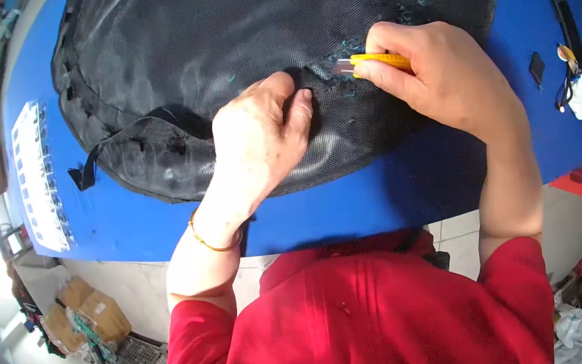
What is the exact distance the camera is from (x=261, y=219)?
0.953ft

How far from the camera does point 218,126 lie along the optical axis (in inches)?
8.20

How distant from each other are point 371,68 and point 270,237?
9.12 inches

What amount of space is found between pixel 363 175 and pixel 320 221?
0.078 m

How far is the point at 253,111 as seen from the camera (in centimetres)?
17.6

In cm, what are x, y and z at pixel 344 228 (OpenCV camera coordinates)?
(6.6, 5.9, 28.0)

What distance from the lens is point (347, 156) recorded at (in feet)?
0.812

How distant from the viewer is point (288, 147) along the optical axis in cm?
19.1

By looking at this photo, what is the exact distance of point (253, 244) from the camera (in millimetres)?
304

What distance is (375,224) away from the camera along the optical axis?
0.273 metres

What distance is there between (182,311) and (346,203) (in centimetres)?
25.4

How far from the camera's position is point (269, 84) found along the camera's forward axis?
0.613 feet

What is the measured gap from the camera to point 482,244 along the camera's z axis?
0.778 feet

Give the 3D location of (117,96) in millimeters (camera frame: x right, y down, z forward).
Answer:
(-279, -136, 272)

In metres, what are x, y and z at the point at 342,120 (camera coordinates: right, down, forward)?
(0.054, -0.066, 0.234)
